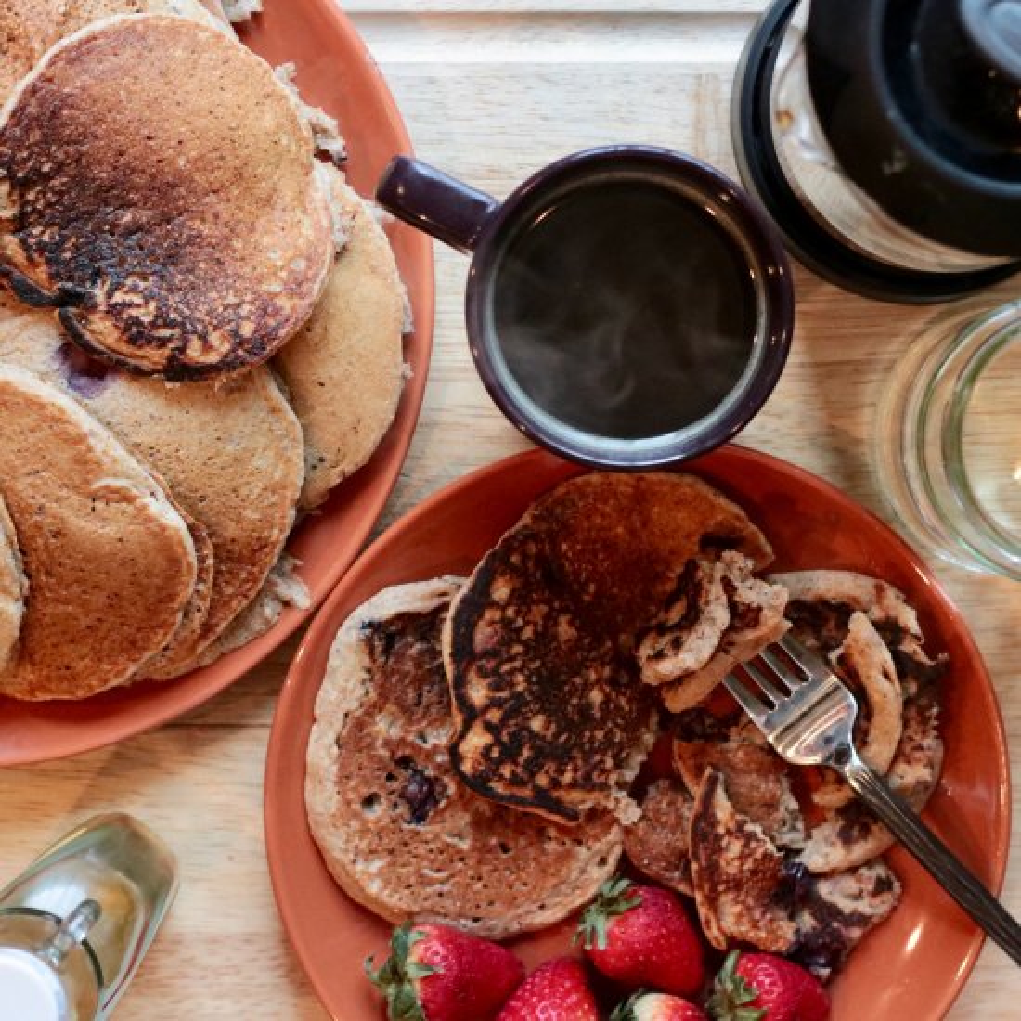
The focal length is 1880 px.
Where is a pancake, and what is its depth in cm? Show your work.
Location: (420, 793)
Edge pixels: (335, 641), (516, 930)
Size in the image = sqrt((516 - 335)**2 + (930 - 641)**2) = 341 px
True size ~ 10.6 cm
Depth = focal length * true size / size in the image = 1880 * 10.6 / 341 = 58.4 cm
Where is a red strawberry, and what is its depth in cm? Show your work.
Location: (643, 938)
Edge pixels: (593, 903), (702, 981)
Size in the image = sqrt((702 - 593)**2 + (981 - 903)**2) = 134 px
True size ~ 4.0 cm
Depth = focal length * true size / size in the image = 1880 * 4.0 / 134 = 56.1 cm
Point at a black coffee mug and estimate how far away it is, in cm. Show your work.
Location: (615, 297)
Edge pixels: (385, 179), (775, 383)
Size in the image = sqrt((775 - 385)**2 + (383 - 179)**2) = 440 px
True size ~ 12.3 cm
Depth = focal length * true size / size in the image = 1880 * 12.3 / 440 = 52.6 cm
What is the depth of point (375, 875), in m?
0.58
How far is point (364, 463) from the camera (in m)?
0.57
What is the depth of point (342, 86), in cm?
57.2
